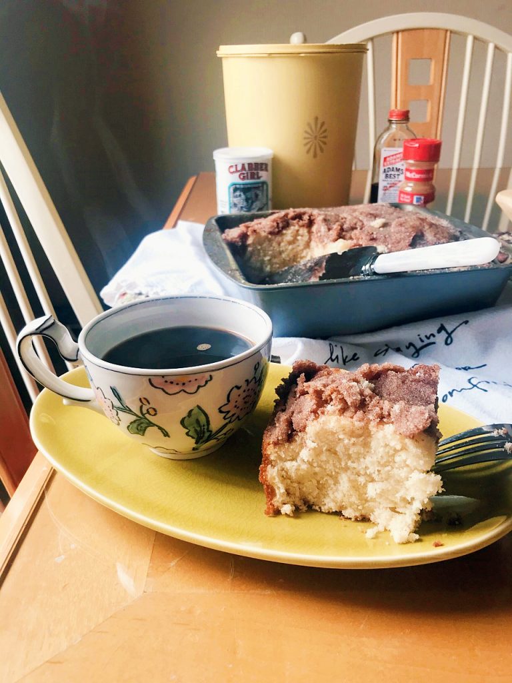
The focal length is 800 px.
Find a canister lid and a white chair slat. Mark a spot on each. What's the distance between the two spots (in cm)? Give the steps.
Canister lid: pixel (289, 49), depth ≈ 79.6 cm
White chair slat: pixel (461, 121), depth ≈ 116.6 cm
Offset across the image ≈ 26.5 cm
Depth offset = 116.6 - 79.6 = 37.0 cm
Distance = sqrt(offset across the image^2 + depth offset^2) = sqrt(26.5^2 + 37.0^2) = 45.5 cm
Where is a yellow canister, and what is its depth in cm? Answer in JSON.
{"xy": [296, 115], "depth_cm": 83.6}
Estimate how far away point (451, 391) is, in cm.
60.6
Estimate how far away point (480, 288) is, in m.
0.65
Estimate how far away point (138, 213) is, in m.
1.59
